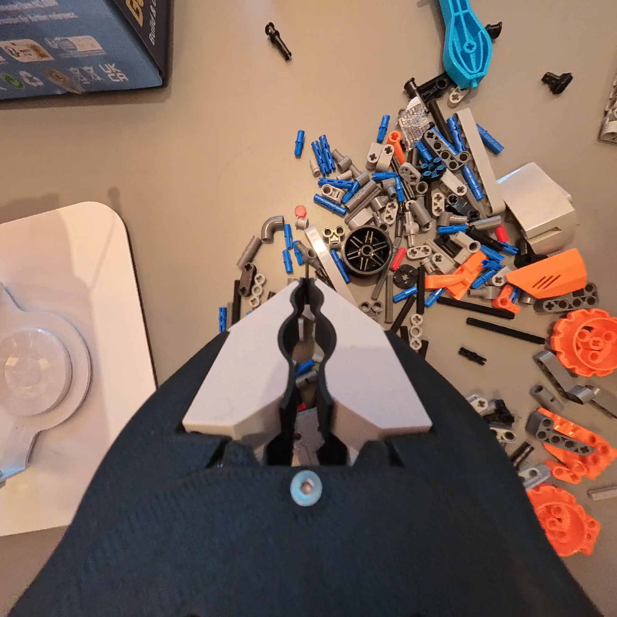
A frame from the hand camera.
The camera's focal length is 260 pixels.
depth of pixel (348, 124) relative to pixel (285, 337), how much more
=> 81 mm
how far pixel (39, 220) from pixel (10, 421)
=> 148 mm
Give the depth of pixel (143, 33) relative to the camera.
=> 161 mm
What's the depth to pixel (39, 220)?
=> 193 mm
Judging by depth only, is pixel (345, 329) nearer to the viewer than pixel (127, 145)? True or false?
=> true
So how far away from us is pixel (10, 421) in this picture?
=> 186 mm
